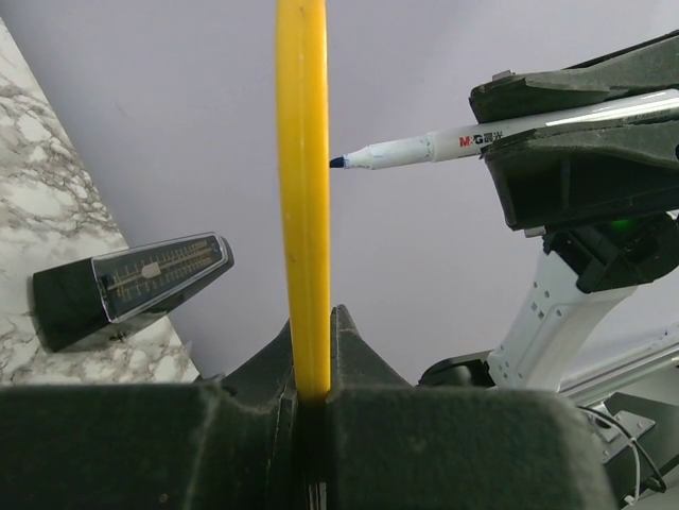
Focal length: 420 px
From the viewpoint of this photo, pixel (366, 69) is 67 centimetres away.
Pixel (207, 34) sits 66 centimetres from the camera.
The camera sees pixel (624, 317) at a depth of 75 centimetres.
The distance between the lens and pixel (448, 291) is 76 centimetres.
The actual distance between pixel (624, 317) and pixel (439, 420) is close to 89 centimetres.
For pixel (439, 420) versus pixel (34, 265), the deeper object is pixel (34, 265).
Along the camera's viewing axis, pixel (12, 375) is 39 centimetres out.
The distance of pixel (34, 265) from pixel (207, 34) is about 44 centimetres.
